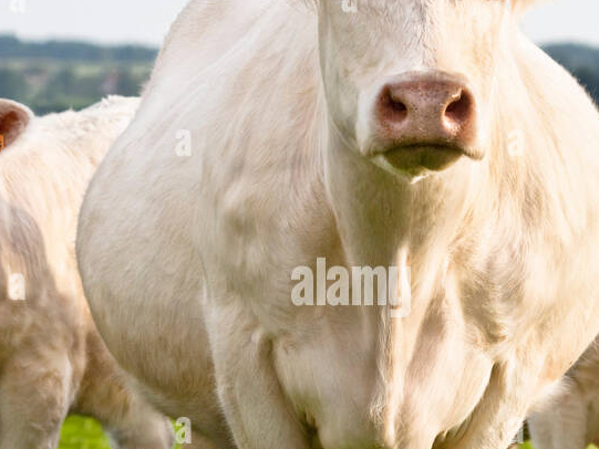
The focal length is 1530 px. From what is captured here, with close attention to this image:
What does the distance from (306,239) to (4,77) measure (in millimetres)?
34500

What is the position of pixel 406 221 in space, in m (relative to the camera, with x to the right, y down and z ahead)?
(0.34, -0.01, 4.86)

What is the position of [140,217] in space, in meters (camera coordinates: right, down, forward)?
(-0.68, -0.03, 6.55)

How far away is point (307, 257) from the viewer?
5071 millimetres

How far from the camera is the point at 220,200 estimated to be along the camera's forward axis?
5377mm

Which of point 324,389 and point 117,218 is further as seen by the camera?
point 117,218

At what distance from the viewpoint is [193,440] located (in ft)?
23.0

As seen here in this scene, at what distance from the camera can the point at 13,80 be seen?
3657 centimetres

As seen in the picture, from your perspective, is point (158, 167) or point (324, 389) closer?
point (324, 389)

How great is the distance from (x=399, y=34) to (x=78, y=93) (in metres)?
39.3

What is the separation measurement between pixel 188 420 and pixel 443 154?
2.81 m

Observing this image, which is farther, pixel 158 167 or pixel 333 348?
pixel 158 167

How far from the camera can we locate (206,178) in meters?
5.61

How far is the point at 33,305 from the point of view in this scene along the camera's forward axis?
274 inches

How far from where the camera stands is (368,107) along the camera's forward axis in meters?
4.31

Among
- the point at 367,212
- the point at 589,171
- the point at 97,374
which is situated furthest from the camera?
the point at 97,374

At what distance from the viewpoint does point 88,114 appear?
8.81 meters

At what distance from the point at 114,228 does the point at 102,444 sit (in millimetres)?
8182

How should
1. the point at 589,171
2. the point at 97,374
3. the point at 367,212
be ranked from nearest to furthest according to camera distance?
the point at 367,212
the point at 589,171
the point at 97,374

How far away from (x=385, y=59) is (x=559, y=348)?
181cm

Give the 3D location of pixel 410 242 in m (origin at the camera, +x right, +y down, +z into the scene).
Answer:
(0.36, 0.06, 4.91)

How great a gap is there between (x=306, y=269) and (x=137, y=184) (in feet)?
6.02

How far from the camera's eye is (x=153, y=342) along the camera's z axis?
21.0 feet
